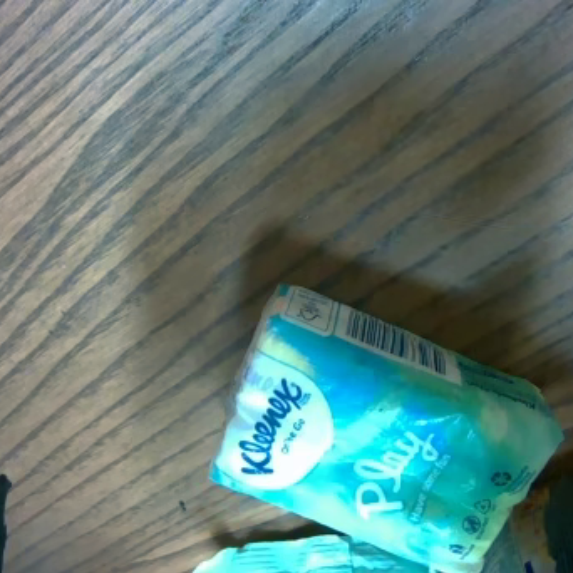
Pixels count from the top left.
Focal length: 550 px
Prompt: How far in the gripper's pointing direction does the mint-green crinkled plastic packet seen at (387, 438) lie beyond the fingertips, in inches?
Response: 1.2

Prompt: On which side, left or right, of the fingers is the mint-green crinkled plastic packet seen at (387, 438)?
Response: right

